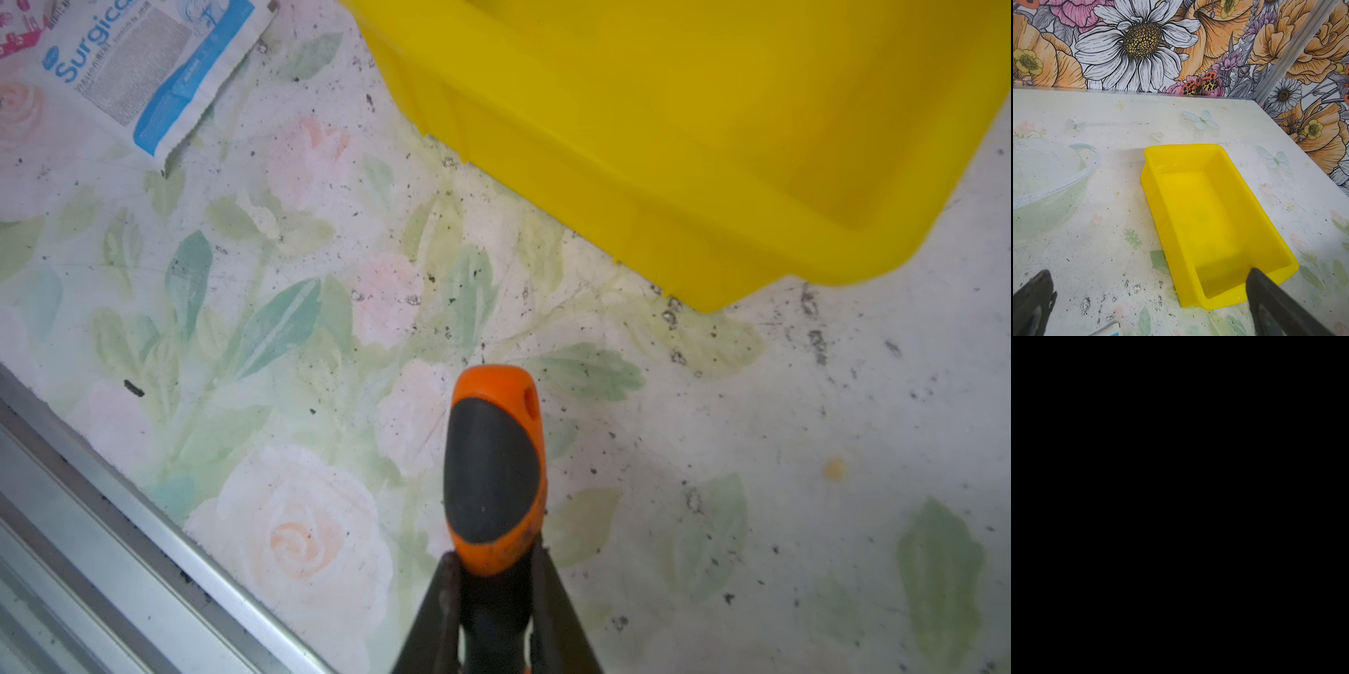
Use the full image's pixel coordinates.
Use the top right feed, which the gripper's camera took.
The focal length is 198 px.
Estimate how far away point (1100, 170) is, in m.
0.388
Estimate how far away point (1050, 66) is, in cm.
49.2
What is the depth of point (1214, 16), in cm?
52.9
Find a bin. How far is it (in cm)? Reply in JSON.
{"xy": [1211, 219], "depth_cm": 38.9}
